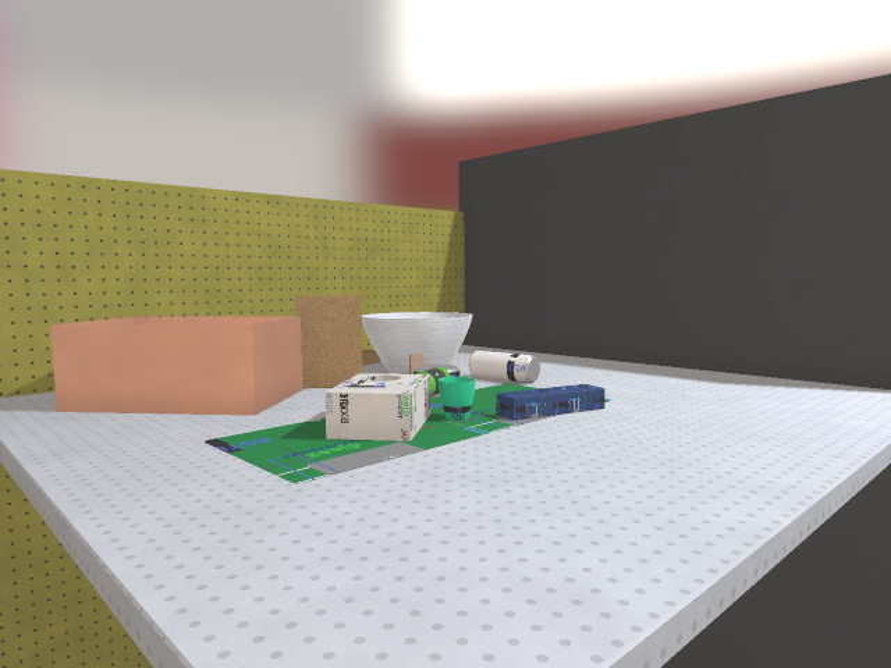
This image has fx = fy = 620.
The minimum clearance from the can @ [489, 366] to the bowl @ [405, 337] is 5.0 cm.
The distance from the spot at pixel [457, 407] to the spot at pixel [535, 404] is 11.2 cm.
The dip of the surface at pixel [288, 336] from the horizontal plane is 90°.
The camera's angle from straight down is 85°.
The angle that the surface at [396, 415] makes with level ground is 90°.
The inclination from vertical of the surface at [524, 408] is 0°.
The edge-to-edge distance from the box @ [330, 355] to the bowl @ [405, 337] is 7.7 cm.
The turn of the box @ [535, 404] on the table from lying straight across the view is 26°.
